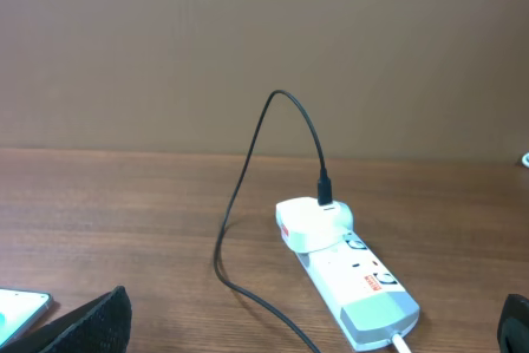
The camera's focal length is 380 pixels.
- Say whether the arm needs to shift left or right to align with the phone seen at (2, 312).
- Left.
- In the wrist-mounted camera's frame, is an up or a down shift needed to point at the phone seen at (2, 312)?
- Down.
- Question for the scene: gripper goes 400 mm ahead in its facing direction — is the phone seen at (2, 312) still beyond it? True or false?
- False.
